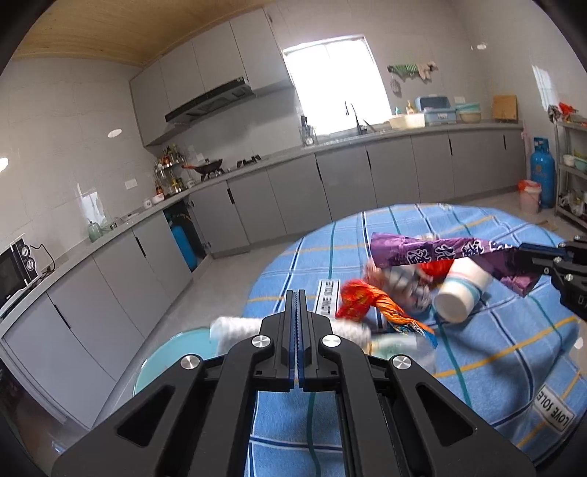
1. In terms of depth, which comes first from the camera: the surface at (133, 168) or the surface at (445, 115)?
the surface at (445, 115)
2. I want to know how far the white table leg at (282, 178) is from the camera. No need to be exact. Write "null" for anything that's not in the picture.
null
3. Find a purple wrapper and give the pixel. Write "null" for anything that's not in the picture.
(422, 251)
